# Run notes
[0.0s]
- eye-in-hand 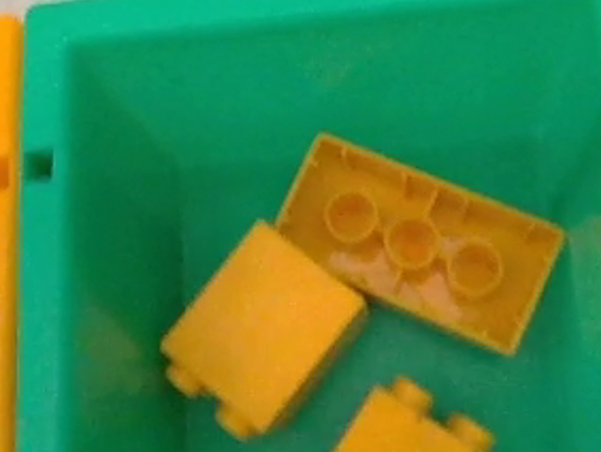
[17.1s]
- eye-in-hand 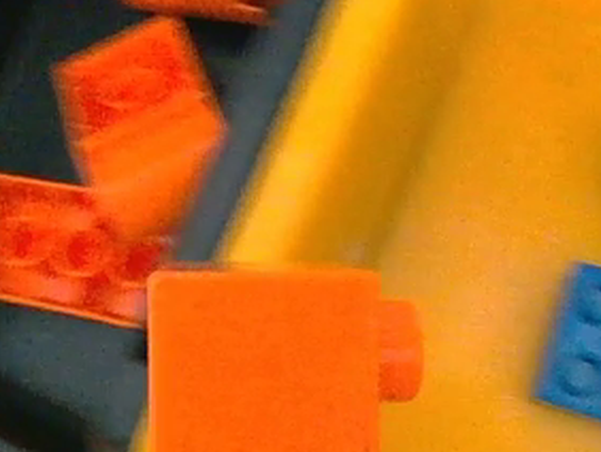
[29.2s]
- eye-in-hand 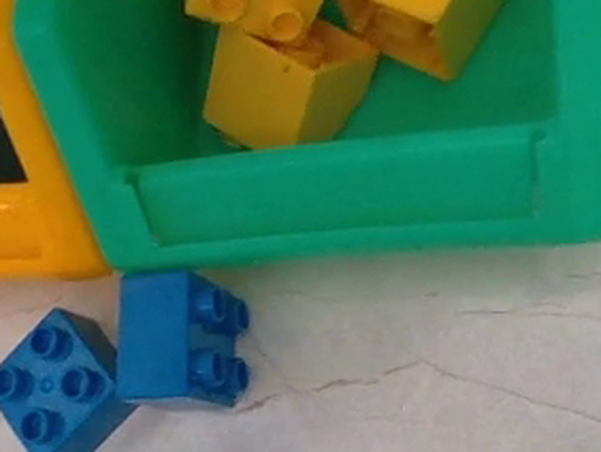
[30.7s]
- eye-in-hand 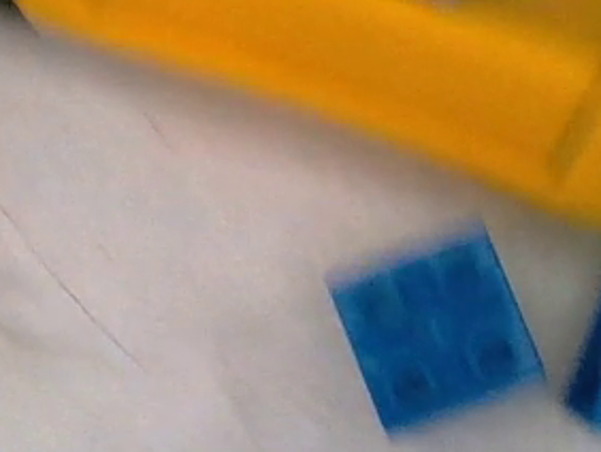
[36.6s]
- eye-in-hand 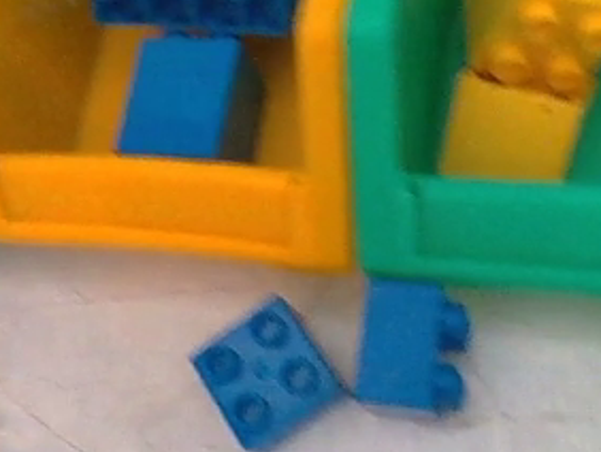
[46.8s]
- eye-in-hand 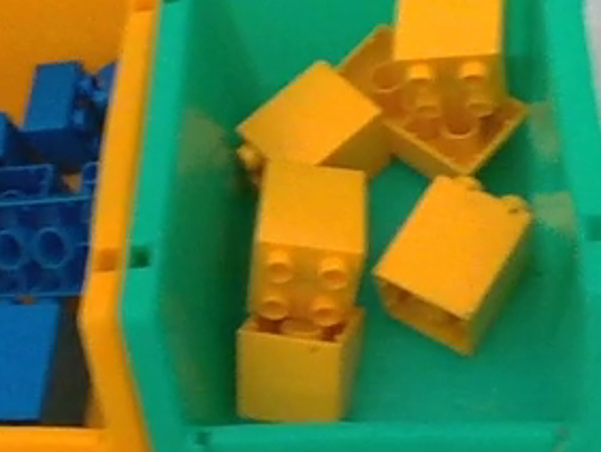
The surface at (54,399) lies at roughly 26 cm from the camera.
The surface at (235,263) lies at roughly 27 cm from the camera.
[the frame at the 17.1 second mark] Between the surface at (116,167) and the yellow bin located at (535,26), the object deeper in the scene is the yellow bin located at (535,26).
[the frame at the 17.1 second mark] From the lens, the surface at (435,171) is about 21 cm away.
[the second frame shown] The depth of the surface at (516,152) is 21 cm.
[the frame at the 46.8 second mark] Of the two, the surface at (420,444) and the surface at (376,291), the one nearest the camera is the surface at (420,444).
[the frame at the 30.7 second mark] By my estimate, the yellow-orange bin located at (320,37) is 14 cm from the camera.
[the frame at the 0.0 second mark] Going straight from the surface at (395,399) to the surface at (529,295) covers 4 cm.
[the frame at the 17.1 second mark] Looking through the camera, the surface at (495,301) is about 20 cm away.
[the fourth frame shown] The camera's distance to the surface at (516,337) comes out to 15 cm.
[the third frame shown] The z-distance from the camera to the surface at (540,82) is 22 cm.
